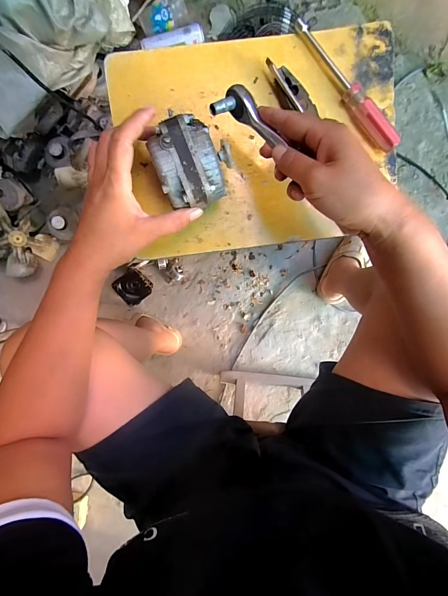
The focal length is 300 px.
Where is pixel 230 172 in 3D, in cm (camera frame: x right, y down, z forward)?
(0.8, -15.1, 35.9)

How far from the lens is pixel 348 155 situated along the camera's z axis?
23.3cm

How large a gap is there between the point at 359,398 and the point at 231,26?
0.878 metres

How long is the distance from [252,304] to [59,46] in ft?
2.217

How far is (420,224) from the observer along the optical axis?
0.237 m

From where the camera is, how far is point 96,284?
30.1cm

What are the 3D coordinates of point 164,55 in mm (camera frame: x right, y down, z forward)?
(-67, -273, 337)

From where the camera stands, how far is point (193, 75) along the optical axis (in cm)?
34.5

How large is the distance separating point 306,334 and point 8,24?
875 millimetres

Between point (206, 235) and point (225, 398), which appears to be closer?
point (206, 235)

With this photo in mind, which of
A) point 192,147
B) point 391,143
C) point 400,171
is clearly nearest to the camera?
point 192,147

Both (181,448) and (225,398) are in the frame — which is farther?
(225,398)

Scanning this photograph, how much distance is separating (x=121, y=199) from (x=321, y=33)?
1.008 feet

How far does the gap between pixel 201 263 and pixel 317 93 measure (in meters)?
0.503

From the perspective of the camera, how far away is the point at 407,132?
76.4 cm

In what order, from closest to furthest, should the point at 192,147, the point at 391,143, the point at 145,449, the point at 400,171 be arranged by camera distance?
the point at 192,147 < the point at 391,143 < the point at 145,449 < the point at 400,171

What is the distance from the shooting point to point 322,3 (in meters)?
0.747

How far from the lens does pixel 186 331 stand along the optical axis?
0.819m

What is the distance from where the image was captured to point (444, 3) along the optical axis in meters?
0.763

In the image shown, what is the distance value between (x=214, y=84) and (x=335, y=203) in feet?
0.747

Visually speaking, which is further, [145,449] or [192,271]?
[192,271]

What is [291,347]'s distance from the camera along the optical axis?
816mm

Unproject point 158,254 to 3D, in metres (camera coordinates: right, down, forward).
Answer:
(-0.082, -0.055, 0.373)
